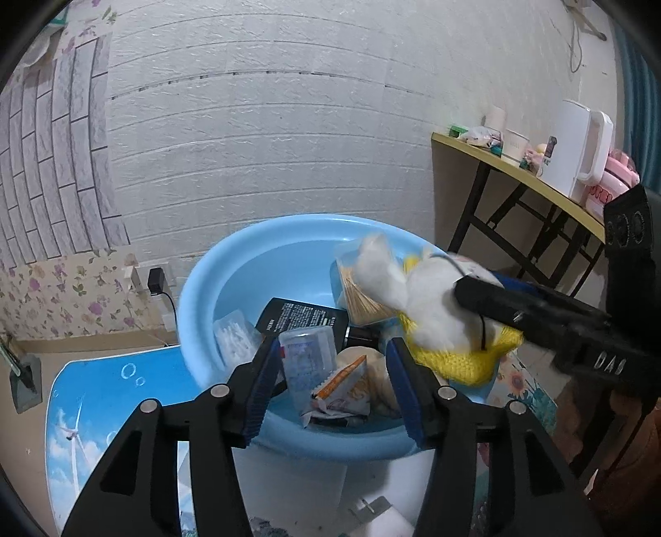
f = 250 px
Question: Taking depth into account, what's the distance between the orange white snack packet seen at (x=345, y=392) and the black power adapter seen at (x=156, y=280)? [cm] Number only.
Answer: 67.0

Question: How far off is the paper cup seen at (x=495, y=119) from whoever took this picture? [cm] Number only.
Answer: 57.5

